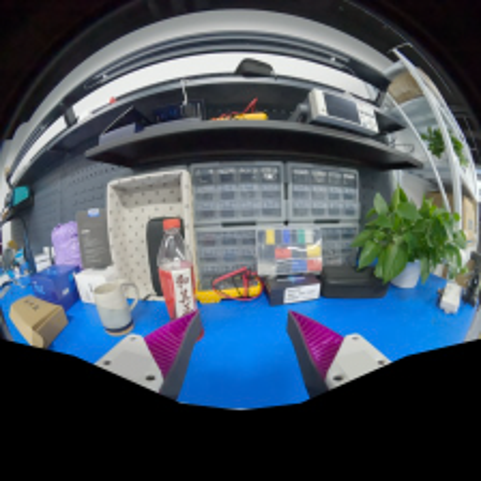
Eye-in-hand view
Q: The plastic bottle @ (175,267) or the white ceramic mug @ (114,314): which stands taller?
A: the plastic bottle
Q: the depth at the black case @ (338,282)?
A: 0.437 m
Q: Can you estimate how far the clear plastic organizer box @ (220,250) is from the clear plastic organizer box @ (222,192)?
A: 0.172 m
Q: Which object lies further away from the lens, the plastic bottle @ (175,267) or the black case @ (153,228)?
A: the black case
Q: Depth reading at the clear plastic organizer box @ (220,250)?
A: 0.561 m
